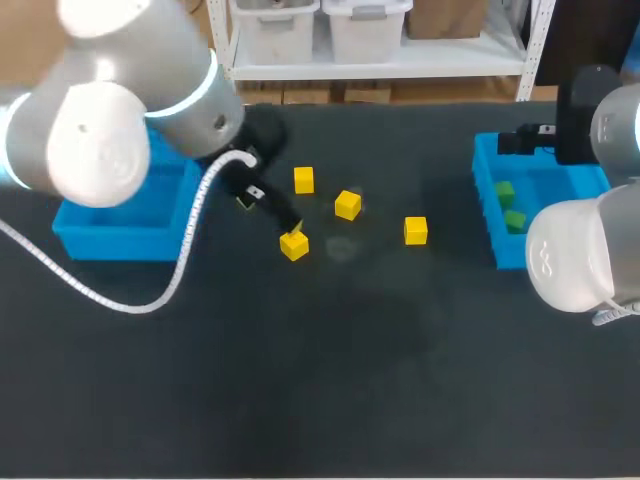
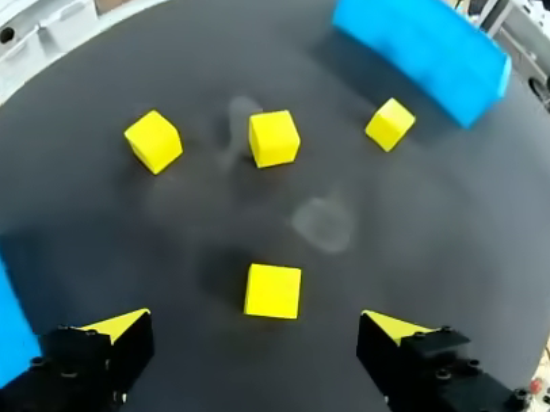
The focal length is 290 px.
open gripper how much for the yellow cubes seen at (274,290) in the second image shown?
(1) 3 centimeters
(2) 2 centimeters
(1) 3 centimeters
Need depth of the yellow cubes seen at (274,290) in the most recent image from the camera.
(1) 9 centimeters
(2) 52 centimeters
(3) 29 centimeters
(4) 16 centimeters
(4) 16 centimeters
